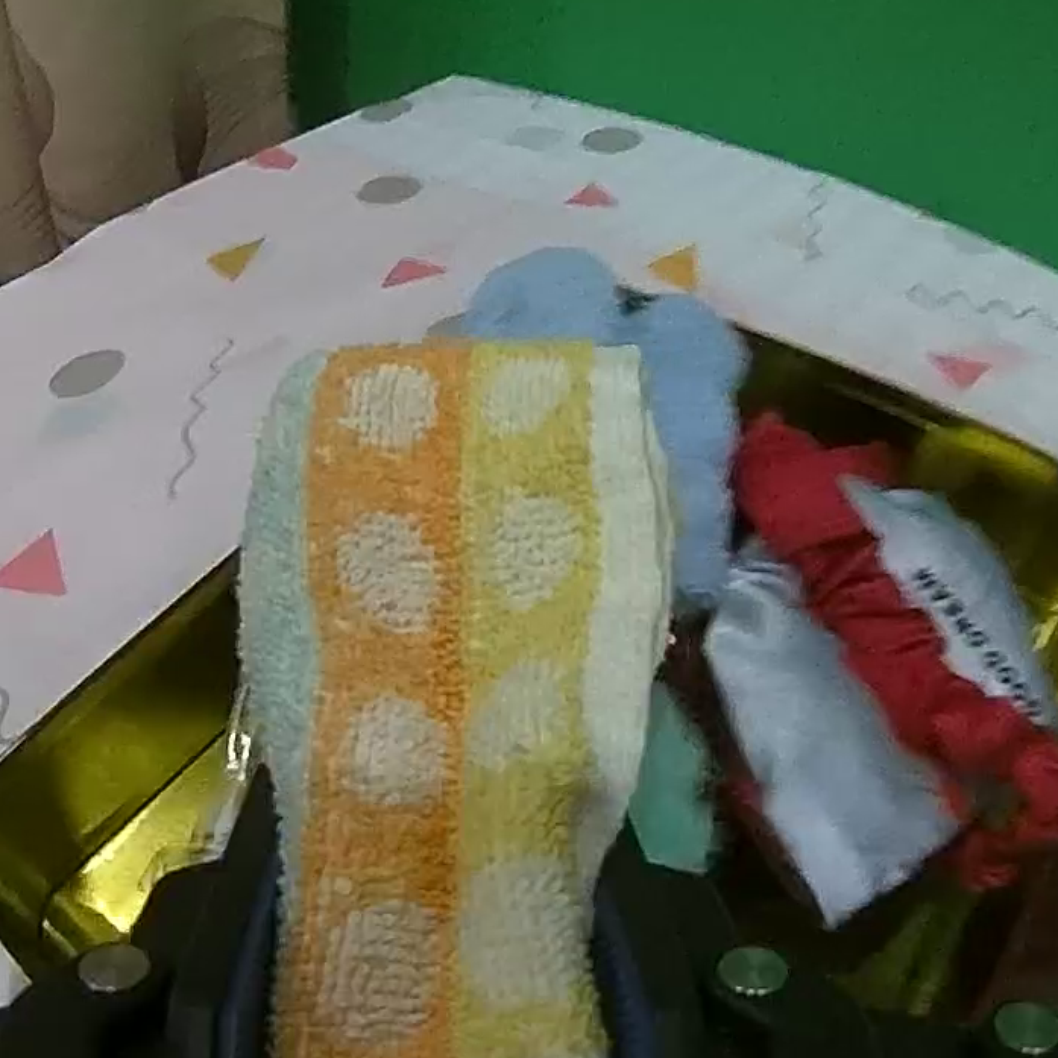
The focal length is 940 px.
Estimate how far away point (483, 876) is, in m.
0.091
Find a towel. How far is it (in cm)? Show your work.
Pixel: (459, 538)
Opposite edges: (273, 777), (633, 786)
Apparent size = √((633 − 273)² + (786 − 777)²) = 360 px
Actual size ≈ 3.9 cm
Depth = focal length × actual size ÷ apparent size = 940 × 3.9 ÷ 360 = 10.2 cm
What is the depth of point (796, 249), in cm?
36.2
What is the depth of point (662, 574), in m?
0.108
